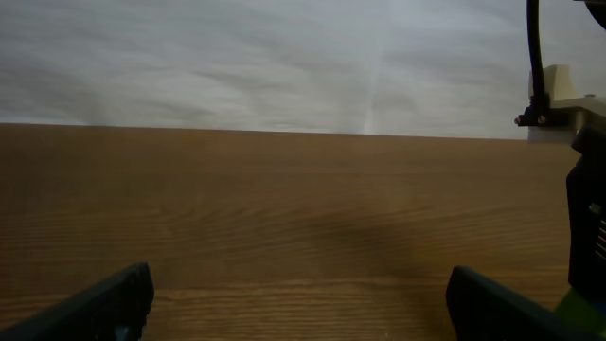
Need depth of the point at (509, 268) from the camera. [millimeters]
Its depth is about 354 mm.

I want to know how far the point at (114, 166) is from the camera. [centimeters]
The camera is 46 cm from the point at (114, 166).

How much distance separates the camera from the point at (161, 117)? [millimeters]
About 590 mm from the camera.

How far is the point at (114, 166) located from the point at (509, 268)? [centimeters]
approx 55 cm

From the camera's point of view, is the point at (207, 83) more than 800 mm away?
no

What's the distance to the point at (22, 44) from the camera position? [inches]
Somewhere near 19 in.

